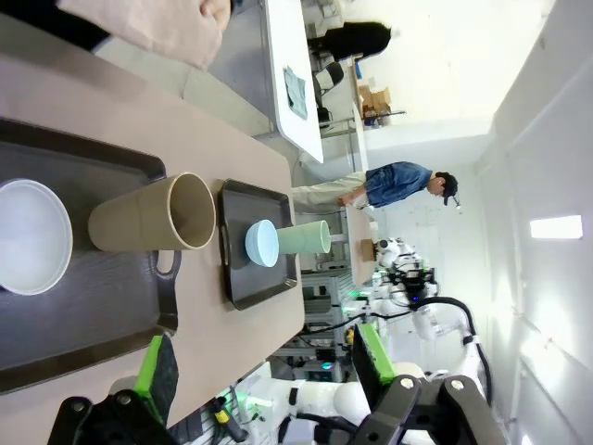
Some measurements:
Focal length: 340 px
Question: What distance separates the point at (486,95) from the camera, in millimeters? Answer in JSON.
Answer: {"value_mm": 3772}

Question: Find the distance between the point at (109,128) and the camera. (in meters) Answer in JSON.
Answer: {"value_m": 0.442}

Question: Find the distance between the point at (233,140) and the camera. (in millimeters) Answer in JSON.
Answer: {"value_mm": 815}

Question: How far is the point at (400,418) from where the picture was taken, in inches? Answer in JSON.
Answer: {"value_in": 3.2}

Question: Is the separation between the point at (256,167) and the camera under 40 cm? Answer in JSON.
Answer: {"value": false}

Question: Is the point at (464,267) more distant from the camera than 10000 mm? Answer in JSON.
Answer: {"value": false}

